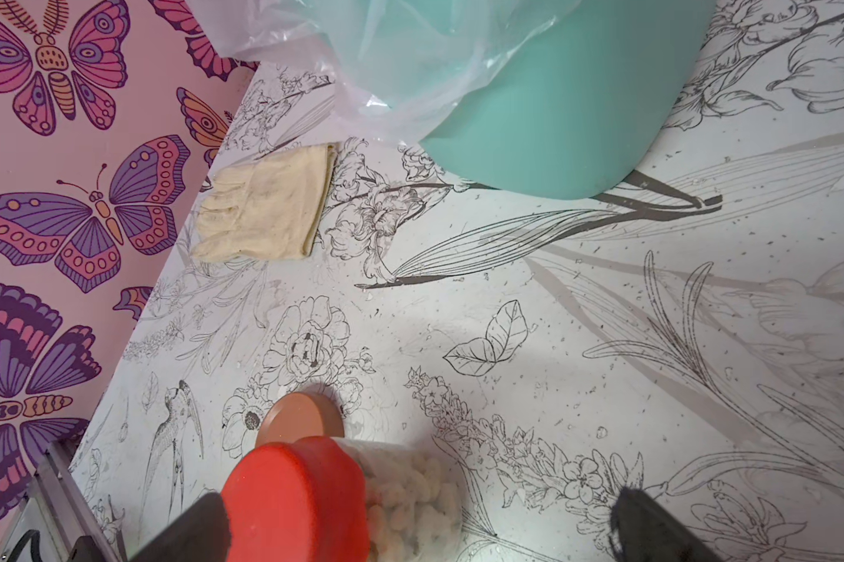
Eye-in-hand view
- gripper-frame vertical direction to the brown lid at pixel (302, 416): Down
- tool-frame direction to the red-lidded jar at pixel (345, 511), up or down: Down
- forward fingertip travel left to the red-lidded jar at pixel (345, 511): 4.5 centimeters
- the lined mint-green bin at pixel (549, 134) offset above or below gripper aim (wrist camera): 6.2 centimeters up
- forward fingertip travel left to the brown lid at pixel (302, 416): 18.3 centimeters
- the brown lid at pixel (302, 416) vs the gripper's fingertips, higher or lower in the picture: Higher
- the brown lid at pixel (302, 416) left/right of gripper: Left
